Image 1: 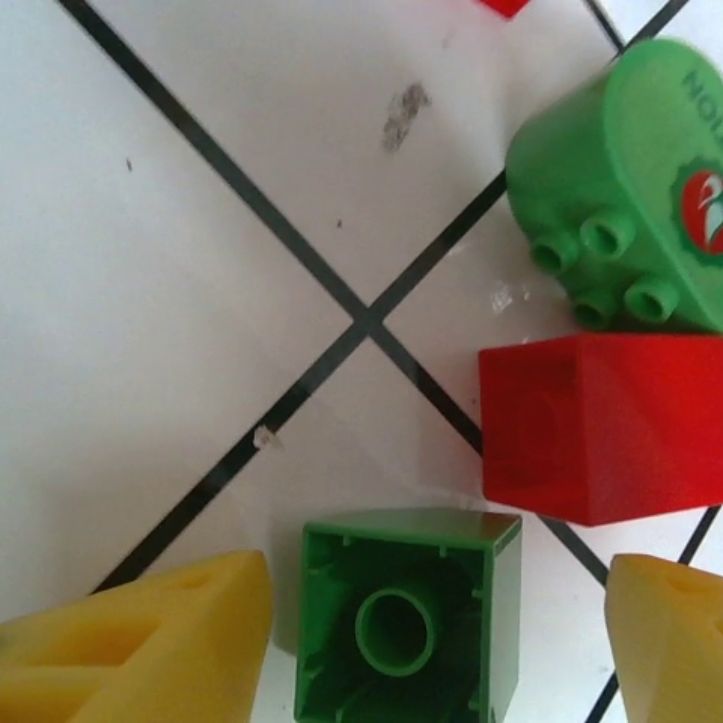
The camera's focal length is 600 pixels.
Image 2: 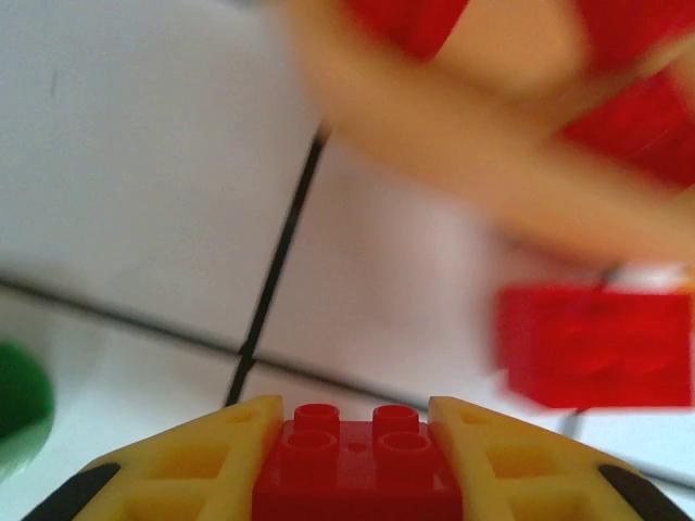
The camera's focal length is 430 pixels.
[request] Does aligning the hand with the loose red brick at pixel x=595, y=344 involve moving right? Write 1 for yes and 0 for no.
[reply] 1
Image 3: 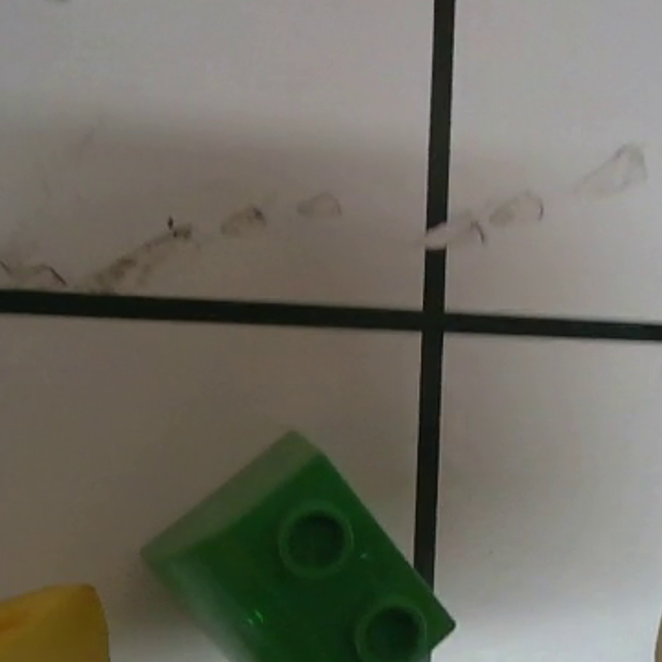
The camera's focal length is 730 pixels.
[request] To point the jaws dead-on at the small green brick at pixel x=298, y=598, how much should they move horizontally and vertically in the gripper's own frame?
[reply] 0.4 inches to the left, then 0.2 inches up
